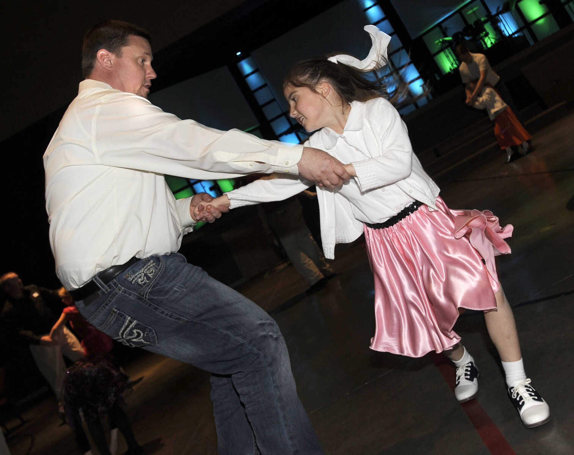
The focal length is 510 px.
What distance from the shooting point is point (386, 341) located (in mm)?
2158

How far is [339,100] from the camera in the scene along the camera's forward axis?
7.25 feet

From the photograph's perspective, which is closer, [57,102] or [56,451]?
[56,451]

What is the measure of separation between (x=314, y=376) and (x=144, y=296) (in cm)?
186

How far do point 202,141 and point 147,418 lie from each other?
336 centimetres

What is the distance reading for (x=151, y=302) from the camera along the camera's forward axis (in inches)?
66.9

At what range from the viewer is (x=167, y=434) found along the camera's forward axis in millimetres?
3627

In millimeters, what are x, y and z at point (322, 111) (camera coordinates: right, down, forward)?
(152, -496, 2166)

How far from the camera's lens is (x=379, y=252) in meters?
2.17

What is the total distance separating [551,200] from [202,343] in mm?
3555

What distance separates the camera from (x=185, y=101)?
12891 millimetres

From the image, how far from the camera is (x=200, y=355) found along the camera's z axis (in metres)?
1.79

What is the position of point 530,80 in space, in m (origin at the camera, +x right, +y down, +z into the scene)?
(4.68, -2.83, 9.74)

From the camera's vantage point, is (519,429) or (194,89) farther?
(194,89)

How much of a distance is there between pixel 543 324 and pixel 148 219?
182 centimetres

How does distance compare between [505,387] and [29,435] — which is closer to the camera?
[505,387]

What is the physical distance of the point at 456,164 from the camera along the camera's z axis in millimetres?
8430

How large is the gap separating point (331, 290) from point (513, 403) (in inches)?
137

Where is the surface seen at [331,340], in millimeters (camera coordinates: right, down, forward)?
(333, 845, 3770)

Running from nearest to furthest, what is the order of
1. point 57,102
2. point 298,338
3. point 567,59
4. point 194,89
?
point 298,338 → point 57,102 → point 567,59 → point 194,89

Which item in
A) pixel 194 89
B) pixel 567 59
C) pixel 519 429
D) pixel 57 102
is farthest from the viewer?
pixel 194 89

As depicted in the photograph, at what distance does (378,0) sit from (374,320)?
40.9 feet

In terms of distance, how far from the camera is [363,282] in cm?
487
